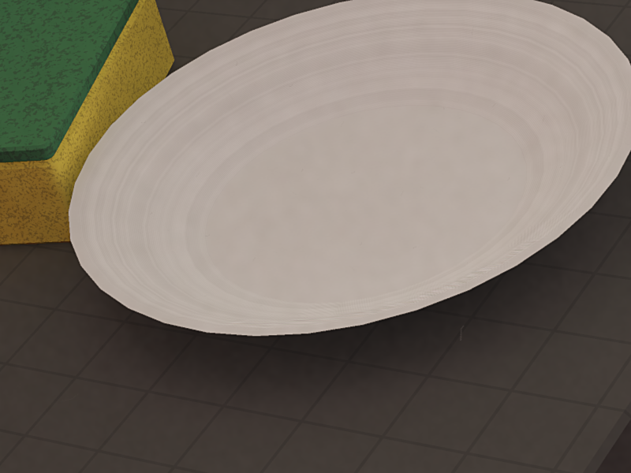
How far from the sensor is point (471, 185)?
0.860m

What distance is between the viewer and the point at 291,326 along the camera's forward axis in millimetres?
791

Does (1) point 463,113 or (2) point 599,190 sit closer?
(2) point 599,190

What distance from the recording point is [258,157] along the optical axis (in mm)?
904

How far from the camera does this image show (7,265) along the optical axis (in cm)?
89.6

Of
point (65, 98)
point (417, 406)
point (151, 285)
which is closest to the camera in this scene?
point (417, 406)

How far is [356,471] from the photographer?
76.8cm

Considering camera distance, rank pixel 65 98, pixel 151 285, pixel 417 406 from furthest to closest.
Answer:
pixel 65 98 → pixel 151 285 → pixel 417 406

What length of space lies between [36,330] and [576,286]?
17.3cm

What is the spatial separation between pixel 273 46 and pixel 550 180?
128 mm

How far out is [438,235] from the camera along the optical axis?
2.765ft

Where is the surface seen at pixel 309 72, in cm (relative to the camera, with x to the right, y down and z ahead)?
(-0.2, -5.5, 92.2)

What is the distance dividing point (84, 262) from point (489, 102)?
0.481 ft

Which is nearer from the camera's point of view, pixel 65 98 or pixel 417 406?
pixel 417 406

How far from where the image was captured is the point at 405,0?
0.924 m

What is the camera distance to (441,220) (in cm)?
84.9

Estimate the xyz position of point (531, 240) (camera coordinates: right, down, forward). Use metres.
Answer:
(0.063, 0.001, 0.805)

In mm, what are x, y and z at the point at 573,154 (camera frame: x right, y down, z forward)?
(80, -25, 846)

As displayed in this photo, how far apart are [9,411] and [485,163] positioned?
0.170 m

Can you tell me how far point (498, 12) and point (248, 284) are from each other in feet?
0.442

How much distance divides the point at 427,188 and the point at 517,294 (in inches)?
2.52

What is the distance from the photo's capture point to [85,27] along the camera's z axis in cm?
92.8

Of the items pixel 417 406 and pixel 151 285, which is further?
pixel 151 285
